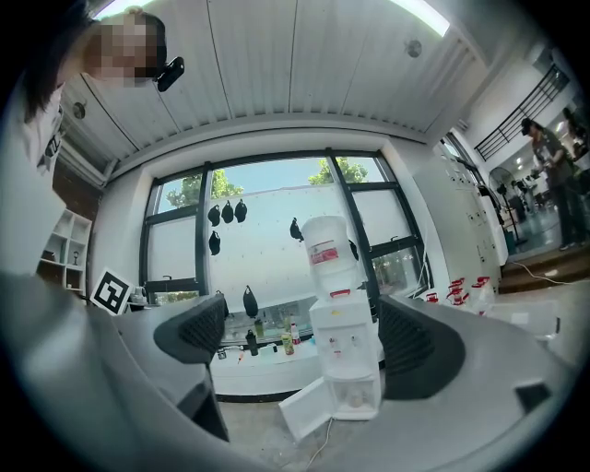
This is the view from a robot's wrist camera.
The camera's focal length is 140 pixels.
The point at <395, 123> lies at roughly 1.67m from the camera.
The camera sees the point at <197, 269> at a depth of 1.25m.
The point at <345, 147> lies at a distance from the point at <410, 224> of about 1.48m.
From the lens, the point at <240, 116> is about 1.44m away.
The camera is separated from the point at <359, 262> by 1.42m.
Measured point to point, the point at <313, 301> and the point at <359, 262> are 0.65m apart.
From the lens, the point at <345, 147> is about 1.87m away.
When the point at <313, 301> and the point at <410, 224> are compared by camera distance, the farther is the point at <410, 224>.
